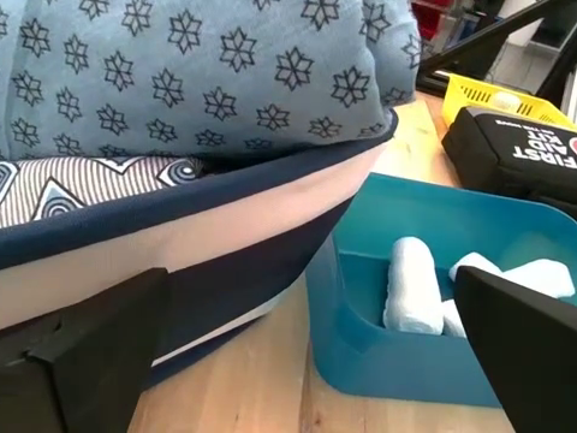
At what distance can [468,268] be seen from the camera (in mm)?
105

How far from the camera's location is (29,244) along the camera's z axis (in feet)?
0.24

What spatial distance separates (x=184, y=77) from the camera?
102mm

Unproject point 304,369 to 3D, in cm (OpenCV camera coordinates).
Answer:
(0.9, 8.2, 20.8)

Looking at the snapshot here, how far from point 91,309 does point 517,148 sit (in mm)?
408

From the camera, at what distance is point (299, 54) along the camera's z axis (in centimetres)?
9.5

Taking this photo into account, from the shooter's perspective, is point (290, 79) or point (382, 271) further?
point (382, 271)

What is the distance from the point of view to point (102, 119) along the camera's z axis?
0.11 meters

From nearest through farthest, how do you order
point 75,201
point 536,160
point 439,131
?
1. point 75,201
2. point 536,160
3. point 439,131

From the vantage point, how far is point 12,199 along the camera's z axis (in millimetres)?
112

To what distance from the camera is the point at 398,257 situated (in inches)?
10.36

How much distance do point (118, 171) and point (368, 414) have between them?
16.7 centimetres

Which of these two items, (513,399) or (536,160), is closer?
(513,399)

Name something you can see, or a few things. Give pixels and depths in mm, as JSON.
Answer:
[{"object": "grey-blue striped cloth", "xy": [9, 194], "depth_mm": 113}, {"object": "teal bin", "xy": [452, 362], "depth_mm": 183}]

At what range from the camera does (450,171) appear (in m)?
0.44

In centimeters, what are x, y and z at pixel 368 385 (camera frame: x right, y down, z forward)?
(4.0, 8.5, 19.6)

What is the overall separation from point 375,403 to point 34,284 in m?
0.18
